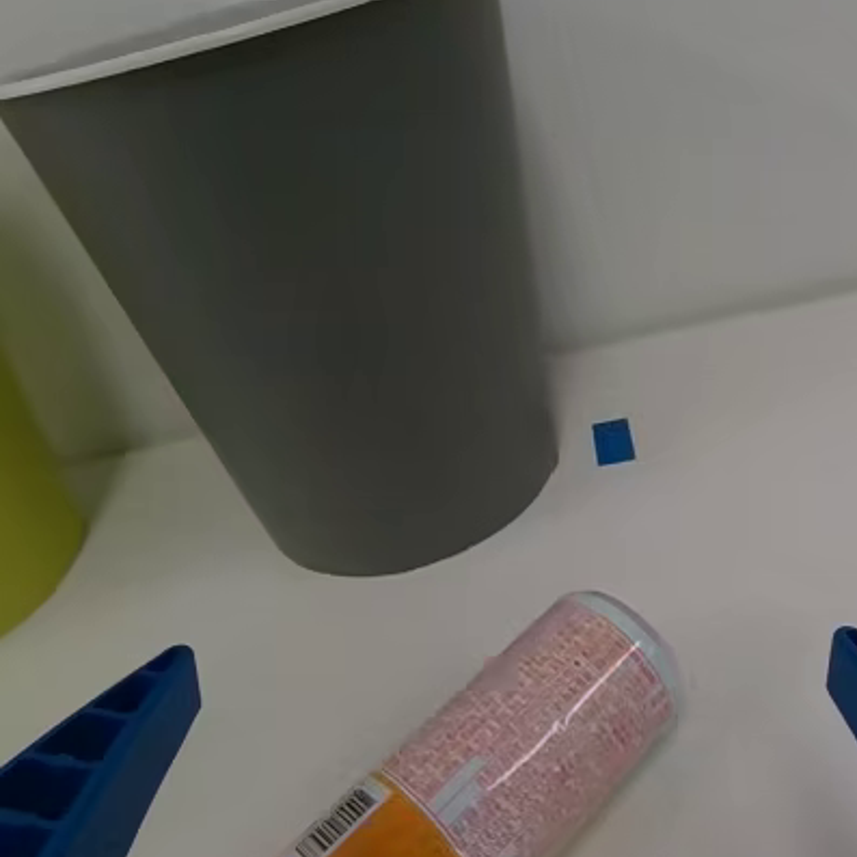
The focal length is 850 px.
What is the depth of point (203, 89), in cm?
25.2
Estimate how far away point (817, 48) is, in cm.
44.0
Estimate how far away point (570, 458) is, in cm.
42.8
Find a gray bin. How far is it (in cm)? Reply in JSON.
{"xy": [324, 286], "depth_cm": 30.1}
